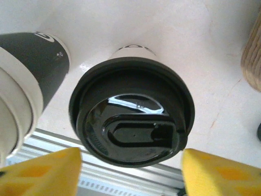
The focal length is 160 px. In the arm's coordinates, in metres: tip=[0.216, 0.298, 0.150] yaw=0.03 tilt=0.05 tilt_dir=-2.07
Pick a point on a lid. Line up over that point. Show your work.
Lid: pixel (122, 102)
Spot straight below the gripper: (132, 139)
Error right in the picture ≈ -0.006 m
Error up in the picture ≈ 0.027 m
Picture right, in the arm's axes = (cos(yaw), sin(yaw)) = (cos(0.03), sin(0.03)) = (1.000, 0.030)
Picture up, in the arm's axes = (-sin(yaw), cos(yaw)) = (-0.030, 1.000)
Move = error right × picture right + error up × picture up = -0.006 × (1.000, 0.030) + 0.027 × (-0.030, 1.000) = (-0.007, 0.027) m
New position = tip + move = (0.216, 0.298) + (-0.007, 0.027) = (0.209, 0.325) m
Distance to move = √((-0.007)² + 0.027²) = 0.028 m
Lined up already (within 0.02 m)? 0.028 ≥ 0.02, so no
